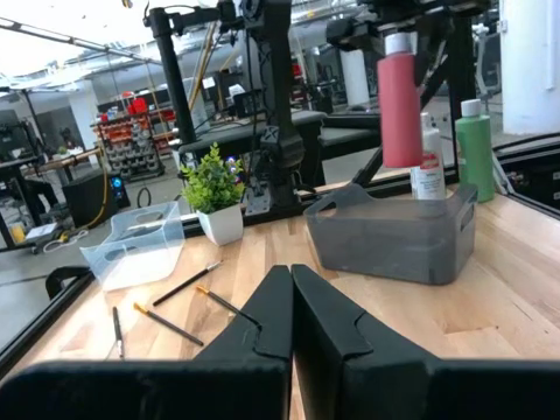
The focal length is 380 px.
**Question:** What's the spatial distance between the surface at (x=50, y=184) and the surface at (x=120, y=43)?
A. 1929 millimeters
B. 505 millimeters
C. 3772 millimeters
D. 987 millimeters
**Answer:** A.

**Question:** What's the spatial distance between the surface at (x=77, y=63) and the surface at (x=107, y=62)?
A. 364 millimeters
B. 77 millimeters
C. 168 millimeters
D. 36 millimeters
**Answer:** A.

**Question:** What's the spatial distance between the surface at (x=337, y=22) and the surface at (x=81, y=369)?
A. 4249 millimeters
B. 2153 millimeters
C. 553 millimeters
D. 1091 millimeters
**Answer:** C.

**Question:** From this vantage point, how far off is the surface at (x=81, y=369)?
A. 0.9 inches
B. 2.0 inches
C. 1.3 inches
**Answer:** C.

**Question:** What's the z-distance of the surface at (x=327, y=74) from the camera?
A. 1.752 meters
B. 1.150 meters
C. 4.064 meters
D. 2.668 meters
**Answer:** C.

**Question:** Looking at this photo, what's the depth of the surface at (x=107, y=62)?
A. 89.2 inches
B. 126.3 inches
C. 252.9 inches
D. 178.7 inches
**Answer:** D.

